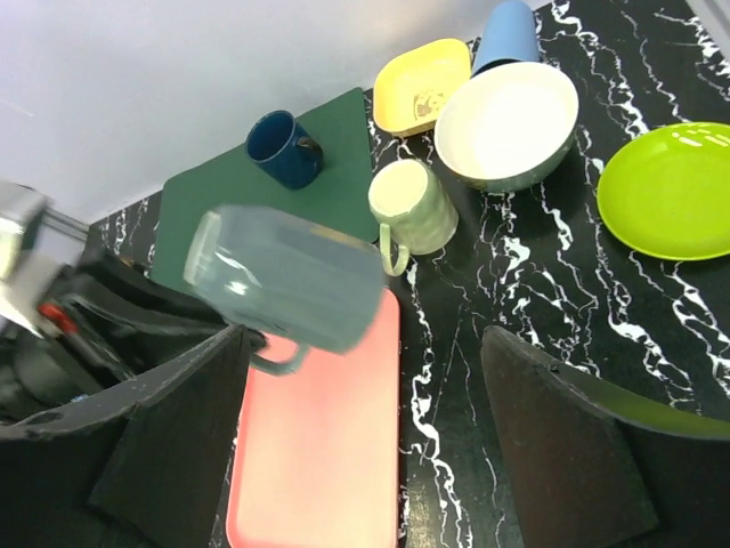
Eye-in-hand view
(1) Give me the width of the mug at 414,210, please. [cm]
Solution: 8.3 cm
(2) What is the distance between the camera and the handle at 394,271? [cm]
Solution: 53.8 cm
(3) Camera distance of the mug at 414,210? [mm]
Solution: 478 mm
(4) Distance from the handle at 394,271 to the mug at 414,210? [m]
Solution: 0.089 m
